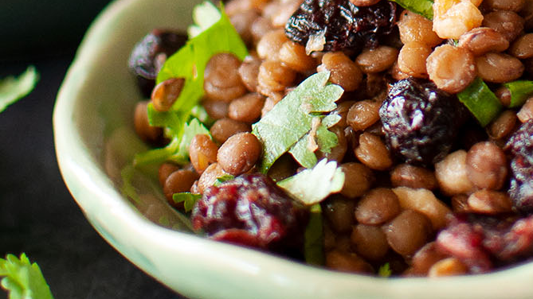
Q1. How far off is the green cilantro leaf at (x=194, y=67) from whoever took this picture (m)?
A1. Around 0.32 meters.

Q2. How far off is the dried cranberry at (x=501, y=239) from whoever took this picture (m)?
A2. Around 0.28 meters.

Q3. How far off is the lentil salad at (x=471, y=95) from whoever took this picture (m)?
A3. Around 0.30 meters.

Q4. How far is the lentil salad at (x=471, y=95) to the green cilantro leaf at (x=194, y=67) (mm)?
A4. Around 48 millimeters.

